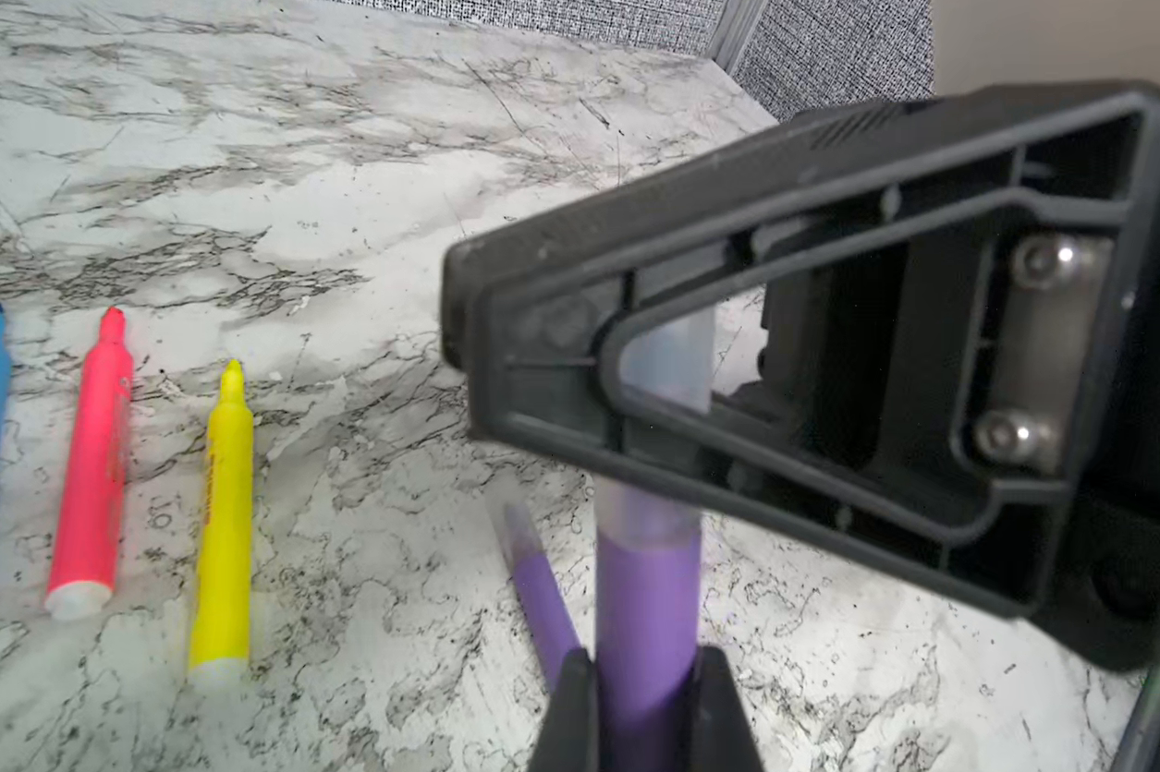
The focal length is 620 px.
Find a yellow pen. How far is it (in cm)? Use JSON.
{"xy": [224, 557], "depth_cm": 20.4}
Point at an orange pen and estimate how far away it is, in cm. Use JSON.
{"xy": [82, 572], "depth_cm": 18.6}
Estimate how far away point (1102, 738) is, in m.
0.315
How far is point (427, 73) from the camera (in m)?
0.504
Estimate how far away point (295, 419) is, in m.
0.260
